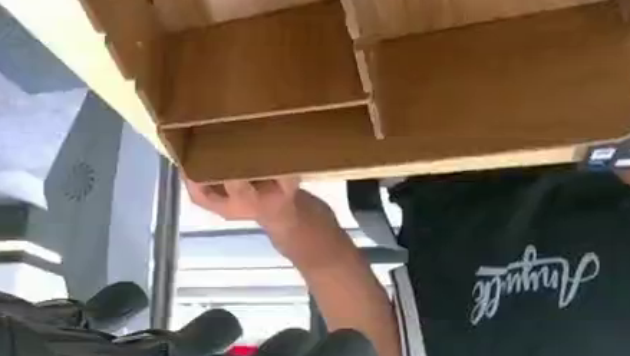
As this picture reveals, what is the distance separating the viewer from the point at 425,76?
284mm

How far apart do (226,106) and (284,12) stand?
5.3cm

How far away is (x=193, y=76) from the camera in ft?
0.940

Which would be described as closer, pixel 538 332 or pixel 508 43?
pixel 508 43

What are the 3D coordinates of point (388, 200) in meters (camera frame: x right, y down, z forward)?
(0.116, 0.037, 1.067)

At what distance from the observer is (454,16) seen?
28.5 cm

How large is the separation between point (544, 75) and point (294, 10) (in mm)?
108

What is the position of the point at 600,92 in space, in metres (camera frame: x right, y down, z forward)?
(0.109, -0.033, 0.261)

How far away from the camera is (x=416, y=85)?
0.929 ft

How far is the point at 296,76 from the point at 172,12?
73 millimetres

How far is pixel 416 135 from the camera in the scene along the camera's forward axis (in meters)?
0.275

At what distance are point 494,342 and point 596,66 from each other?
69.2 centimetres

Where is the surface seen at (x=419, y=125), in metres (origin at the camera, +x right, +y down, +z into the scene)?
(0.043, -0.022, 0.276)

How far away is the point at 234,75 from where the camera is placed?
0.280 metres

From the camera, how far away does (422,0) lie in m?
0.280

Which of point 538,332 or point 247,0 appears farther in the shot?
point 538,332

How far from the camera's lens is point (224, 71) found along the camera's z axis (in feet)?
0.928

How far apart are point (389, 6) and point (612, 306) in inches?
28.37

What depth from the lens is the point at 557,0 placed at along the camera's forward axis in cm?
27.7

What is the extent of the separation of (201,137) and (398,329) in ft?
2.284
